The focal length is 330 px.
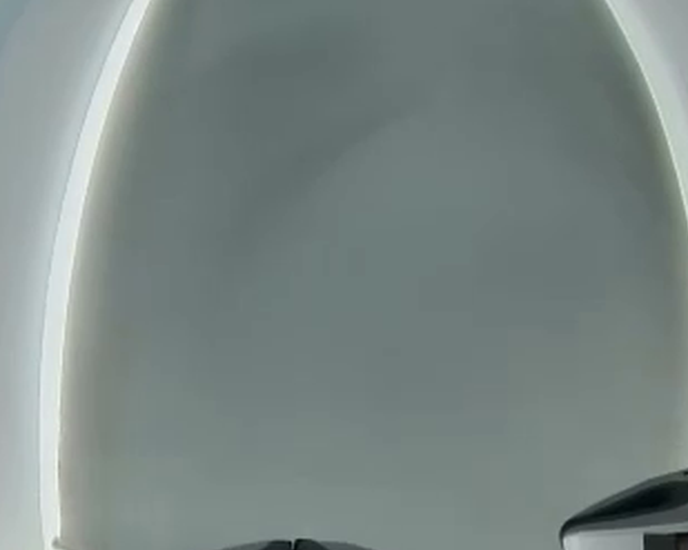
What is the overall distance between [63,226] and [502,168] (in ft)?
1.694

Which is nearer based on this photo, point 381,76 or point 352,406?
point 352,406

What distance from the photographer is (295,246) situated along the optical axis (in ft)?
1.128

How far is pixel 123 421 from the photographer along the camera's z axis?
0.293m

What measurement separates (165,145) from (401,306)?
1.098ft

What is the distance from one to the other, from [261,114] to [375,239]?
202 mm

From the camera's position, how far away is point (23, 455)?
24.2 centimetres

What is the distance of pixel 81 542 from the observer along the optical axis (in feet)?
0.793

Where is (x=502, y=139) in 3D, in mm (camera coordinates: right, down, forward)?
(176, -158, 379)

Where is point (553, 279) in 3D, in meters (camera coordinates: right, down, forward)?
(0.215, -0.005, 0.334)

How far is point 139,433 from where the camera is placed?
0.949 ft

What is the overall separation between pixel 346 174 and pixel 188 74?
0.269 m

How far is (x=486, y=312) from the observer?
1.062ft

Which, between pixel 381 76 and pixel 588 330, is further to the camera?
pixel 381 76

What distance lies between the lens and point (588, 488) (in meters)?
0.273

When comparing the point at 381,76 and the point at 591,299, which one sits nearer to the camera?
the point at 591,299

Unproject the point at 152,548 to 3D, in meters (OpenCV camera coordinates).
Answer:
(-0.208, 0.289, 0.245)

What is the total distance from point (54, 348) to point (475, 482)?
50.0 cm

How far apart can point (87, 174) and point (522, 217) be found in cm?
51.8

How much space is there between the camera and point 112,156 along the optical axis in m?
0.388

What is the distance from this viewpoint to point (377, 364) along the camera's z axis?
12.21 inches
